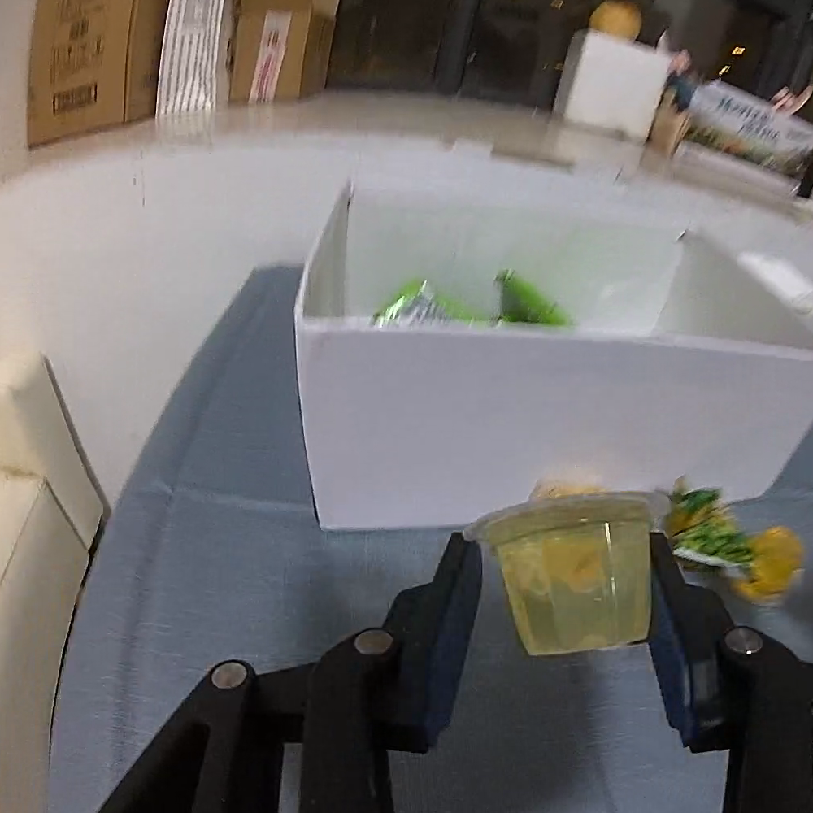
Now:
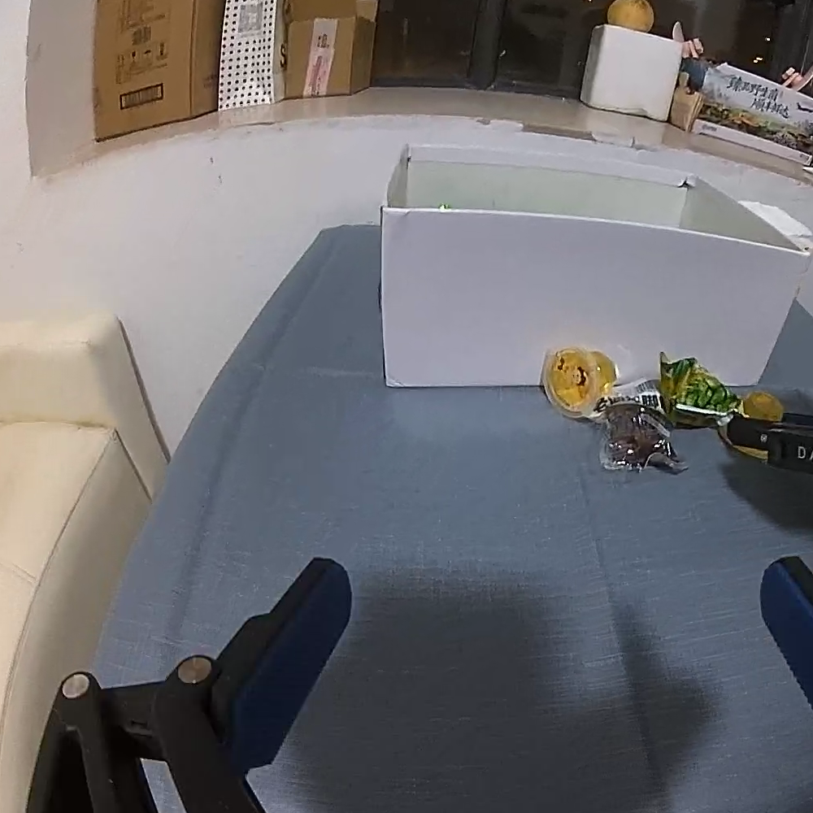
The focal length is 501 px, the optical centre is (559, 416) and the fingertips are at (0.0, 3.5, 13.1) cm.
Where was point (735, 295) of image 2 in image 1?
[761, 410]
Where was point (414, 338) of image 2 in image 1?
[352, 480]
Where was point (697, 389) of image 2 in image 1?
[708, 536]
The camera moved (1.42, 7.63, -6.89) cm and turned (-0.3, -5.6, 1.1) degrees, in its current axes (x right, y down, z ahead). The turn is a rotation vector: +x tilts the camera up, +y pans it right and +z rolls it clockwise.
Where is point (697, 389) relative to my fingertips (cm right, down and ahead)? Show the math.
In image 1: (708, 536)
Lens distortion: small
With the camera's turn undone = (708, 536) rotated by (0.3, 5.6, -1.1) degrees = (765, 534)
Parallax in y = 534 − 389 = 145 px
Pixels from centre = 534 − 416 = 118 px
Depth = (focal length × move down − pixels from centre × move ahead) / parallax = (501 × 7.63 − 118 × (-6.89)) / 145 = (3822.63 − (-813.02)) / 145 = 4635.65 / 145 = 32.0 cm
Right of the camera ≈ 9.1 cm
Down from the camera ≈ -1.8 cm
Offset = (right, down, depth) − fingertips = (9.1, -1.8, 32.0) − (0.0, 3.5, 13.1) = (9.1, -5.3, 18.9) cm
Would closing now pinch that exact spot? no
